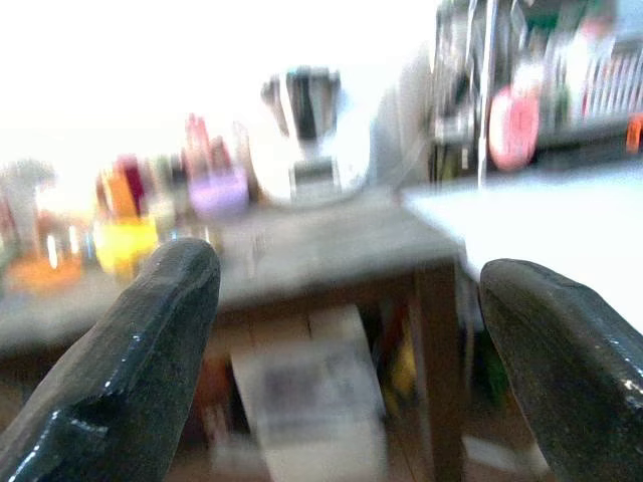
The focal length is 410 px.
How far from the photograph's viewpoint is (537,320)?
7.8 cm

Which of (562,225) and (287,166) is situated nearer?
(562,225)

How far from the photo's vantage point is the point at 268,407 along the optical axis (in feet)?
3.253

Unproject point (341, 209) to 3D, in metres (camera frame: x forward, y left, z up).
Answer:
(0.883, -0.035, 0.061)

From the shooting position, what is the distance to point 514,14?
92.0 cm

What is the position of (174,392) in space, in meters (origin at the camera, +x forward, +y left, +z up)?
(0.073, 0.027, -0.028)

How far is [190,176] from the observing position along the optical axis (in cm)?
104.1

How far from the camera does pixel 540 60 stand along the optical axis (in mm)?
954

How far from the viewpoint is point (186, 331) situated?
0.077 m

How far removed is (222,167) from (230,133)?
105 millimetres

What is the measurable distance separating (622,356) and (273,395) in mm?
1052

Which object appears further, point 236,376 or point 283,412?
point 236,376

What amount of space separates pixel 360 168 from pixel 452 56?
0.375 m

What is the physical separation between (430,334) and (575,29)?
769 millimetres

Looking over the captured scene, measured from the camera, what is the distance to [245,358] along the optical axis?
1.145 m

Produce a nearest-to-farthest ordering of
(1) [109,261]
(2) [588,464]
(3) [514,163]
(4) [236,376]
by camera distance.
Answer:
(2) [588,464] → (1) [109,261] → (3) [514,163] → (4) [236,376]

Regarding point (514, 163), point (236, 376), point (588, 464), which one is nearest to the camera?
point (588, 464)

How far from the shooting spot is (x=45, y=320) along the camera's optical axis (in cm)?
58.9

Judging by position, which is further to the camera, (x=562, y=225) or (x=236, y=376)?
(x=236, y=376)

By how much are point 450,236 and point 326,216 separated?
293mm

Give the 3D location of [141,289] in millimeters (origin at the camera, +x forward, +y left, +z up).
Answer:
(75, 34, -10)

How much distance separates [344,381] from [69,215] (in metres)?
0.749

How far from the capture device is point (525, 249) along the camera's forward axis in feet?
1.768
